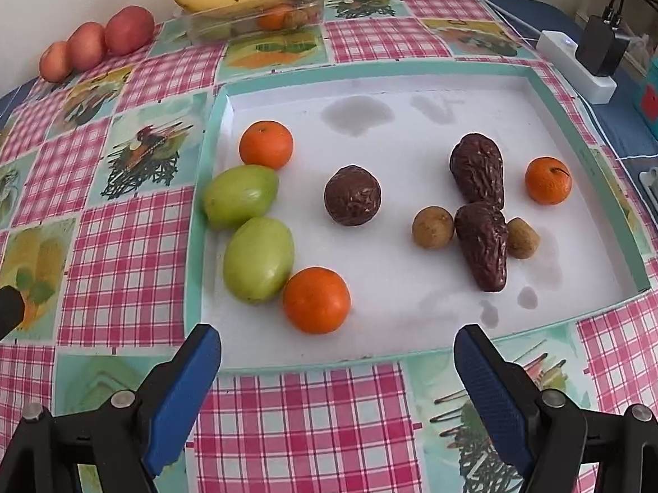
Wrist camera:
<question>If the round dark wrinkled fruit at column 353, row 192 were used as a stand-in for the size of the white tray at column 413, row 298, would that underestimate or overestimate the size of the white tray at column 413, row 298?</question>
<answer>Underestimate.</answer>
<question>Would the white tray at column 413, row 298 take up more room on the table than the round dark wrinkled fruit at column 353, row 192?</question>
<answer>Yes.</answer>
